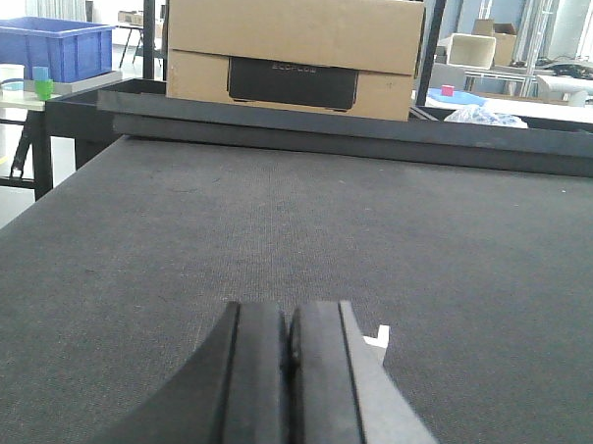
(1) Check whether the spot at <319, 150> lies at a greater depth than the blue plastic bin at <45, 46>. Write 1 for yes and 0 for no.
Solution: 0
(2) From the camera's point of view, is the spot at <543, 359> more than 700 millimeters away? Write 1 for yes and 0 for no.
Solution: 0
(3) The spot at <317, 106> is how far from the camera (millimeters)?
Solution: That's 901 millimeters.
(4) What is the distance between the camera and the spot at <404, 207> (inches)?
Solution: Around 27.4 inches.
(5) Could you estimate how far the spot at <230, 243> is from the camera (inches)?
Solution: That's 20.7 inches.
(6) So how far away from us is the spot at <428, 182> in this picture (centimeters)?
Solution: Its depth is about 82.6 centimeters.
